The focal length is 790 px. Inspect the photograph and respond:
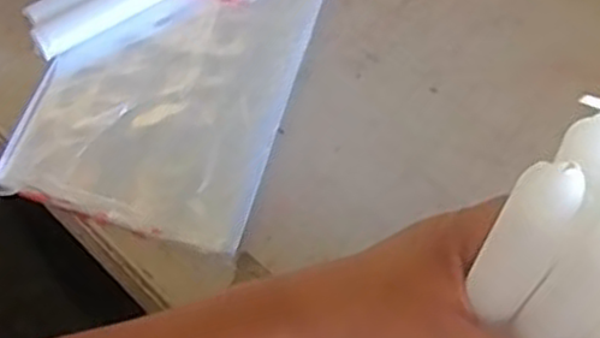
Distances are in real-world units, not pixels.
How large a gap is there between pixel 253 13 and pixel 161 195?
152 mm

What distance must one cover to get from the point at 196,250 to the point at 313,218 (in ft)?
0.232

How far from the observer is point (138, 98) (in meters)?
0.499

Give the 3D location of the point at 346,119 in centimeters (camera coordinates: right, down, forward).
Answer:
(2.8, -3.1, 50.2)

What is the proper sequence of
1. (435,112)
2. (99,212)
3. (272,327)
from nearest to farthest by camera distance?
(272,327), (99,212), (435,112)

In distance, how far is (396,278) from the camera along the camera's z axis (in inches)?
13.55

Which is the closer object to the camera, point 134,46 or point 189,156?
point 189,156

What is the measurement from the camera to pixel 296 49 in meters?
0.525

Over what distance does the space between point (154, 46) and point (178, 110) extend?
0.192 ft

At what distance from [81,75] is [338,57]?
6.75 inches

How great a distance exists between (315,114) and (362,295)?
7.04 inches

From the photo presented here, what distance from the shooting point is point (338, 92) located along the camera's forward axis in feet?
1.682

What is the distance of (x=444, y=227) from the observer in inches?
13.64

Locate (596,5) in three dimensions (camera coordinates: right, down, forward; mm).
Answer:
(198, -111, 557)

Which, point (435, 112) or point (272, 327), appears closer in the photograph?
point (272, 327)

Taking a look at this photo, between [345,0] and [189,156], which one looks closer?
[189,156]

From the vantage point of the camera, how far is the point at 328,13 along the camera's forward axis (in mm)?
544

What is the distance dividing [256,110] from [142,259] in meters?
0.118

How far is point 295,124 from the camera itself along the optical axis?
19.52 inches

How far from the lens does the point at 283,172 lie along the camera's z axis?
1.569 ft

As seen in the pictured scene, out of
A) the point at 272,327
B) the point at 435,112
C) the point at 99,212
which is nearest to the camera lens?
the point at 272,327

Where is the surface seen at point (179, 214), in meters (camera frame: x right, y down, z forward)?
(-0.070, 0.027, 0.457)

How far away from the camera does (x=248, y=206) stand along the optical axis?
0.462 m
